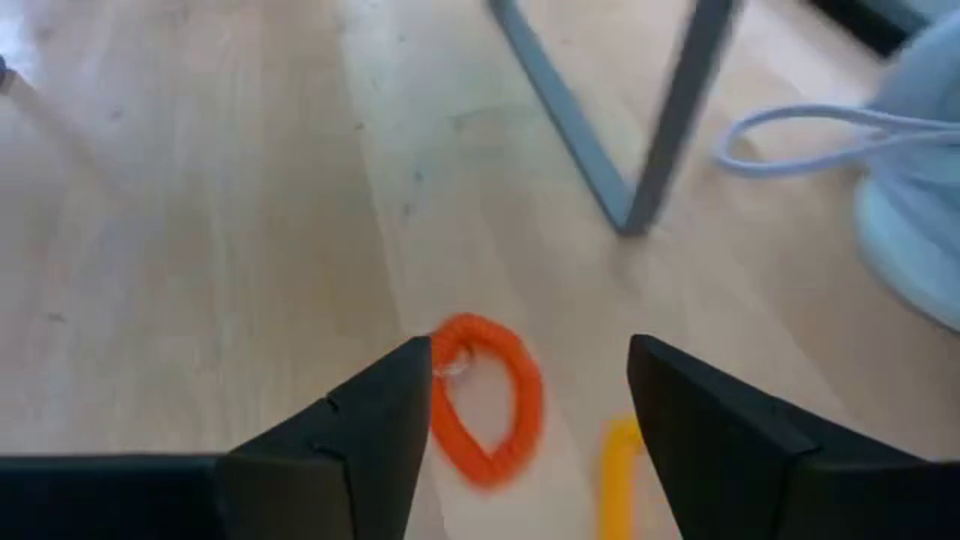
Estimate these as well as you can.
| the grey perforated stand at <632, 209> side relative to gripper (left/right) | right |
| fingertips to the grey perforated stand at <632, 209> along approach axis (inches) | 3.7 |
